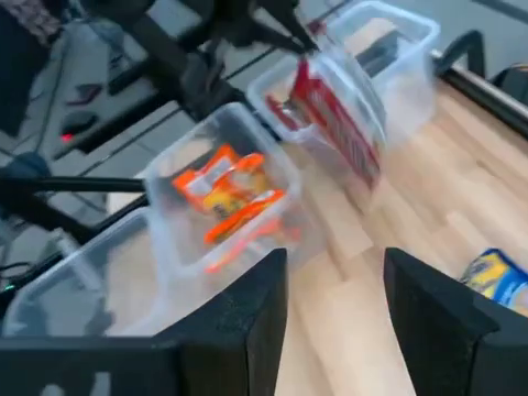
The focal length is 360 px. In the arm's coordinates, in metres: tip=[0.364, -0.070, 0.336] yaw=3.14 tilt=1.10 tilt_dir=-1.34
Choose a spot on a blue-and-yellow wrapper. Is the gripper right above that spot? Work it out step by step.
Blue-and-yellow wrapper: pixel (493, 276)
Spot straight below the gripper: below the image
Offset right in the image ≈ 0.072 m
Offset up in the image ≈ 0.122 m
Image right, in the arm's axes = (cos(yaw), sin(yaw)) = (cos(3.14), sin(3.14)) = (-1.000, 0.002)
Image up, in the arm's axes = (-sin(yaw), cos(yaw)) = (-0.002, -1.000)
Move = offset right × image right + offset up × image up = 0.072 × (-1.000, 0.002) + 0.122 × (-0.002, -1.000) = (-0.072, -0.122) m
Goal = tip + move = (0.364, -0.070) + (-0.072, -0.122) = (0.292, -0.192) m
Distance to move = √((-0.072)² + (-0.122)²) = 0.142 m
Lined up (within 0.02 m)? 0.142 ≥ 0.02, so no
